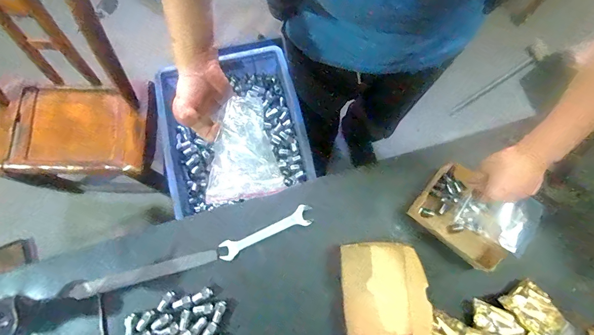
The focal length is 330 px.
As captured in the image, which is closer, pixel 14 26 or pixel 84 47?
pixel 14 26

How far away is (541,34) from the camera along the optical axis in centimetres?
60.4

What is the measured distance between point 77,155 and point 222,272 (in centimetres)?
59.3

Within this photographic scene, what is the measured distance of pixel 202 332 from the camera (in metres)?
0.560

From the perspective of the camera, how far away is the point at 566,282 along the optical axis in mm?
628

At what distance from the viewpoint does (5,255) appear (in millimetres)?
1153

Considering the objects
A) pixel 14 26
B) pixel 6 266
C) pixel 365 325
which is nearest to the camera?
pixel 365 325

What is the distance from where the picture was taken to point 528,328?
53.7 centimetres

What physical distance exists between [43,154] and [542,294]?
1168mm

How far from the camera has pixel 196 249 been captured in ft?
1.977

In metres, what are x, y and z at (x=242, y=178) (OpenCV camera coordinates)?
(-0.067, 0.014, 0.408)

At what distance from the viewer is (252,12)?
133.0cm

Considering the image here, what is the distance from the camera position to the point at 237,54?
2.584ft

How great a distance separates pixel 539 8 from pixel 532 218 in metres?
0.389

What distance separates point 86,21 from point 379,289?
806 mm

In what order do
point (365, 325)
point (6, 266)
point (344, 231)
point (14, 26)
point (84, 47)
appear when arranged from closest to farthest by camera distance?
point (365, 325), point (344, 231), point (14, 26), point (84, 47), point (6, 266)

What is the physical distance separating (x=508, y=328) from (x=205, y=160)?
65.8 cm

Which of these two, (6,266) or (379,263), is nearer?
(379,263)

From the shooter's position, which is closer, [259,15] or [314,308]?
[314,308]

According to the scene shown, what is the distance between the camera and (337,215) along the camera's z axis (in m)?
0.685

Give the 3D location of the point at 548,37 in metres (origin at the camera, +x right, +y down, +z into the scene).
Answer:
(0.446, -0.230, 0.589)

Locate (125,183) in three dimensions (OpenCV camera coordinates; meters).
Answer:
(-0.622, 0.060, 1.204)

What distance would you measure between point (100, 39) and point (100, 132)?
263 millimetres
